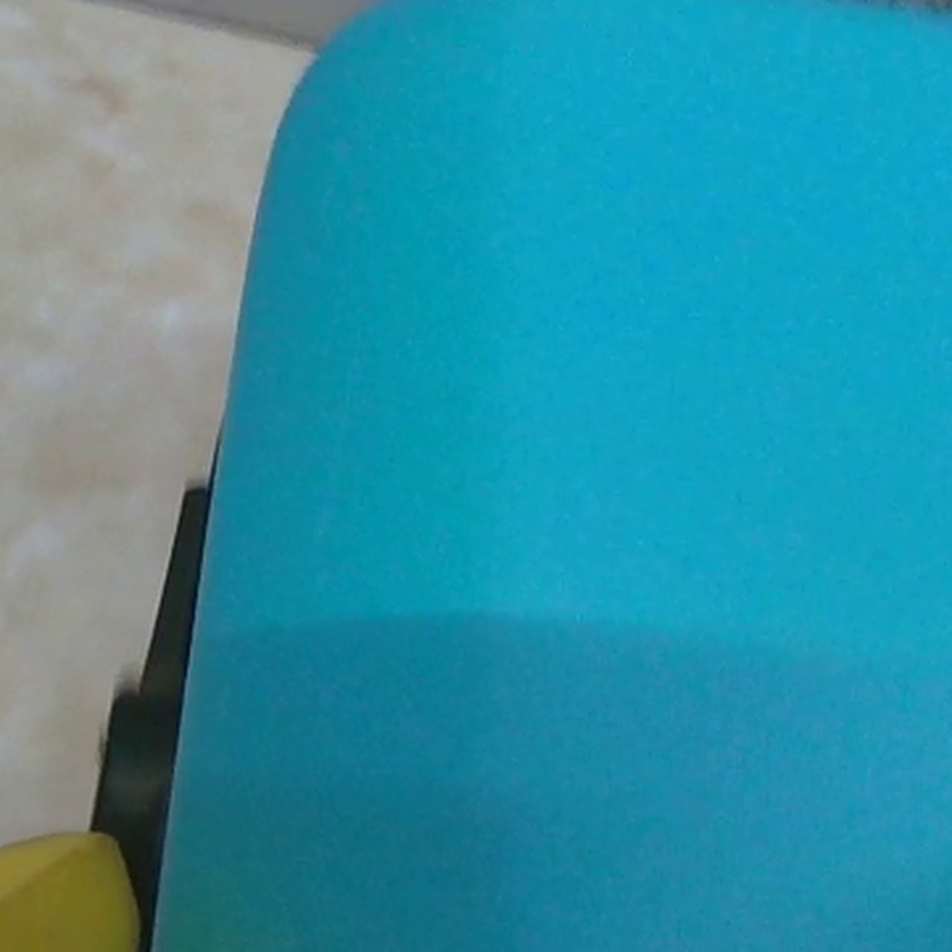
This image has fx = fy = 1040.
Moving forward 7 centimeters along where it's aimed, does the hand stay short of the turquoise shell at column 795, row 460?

No.

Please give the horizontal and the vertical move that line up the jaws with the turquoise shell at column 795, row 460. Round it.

2 centimeters to the right, then 3 centimeters up.

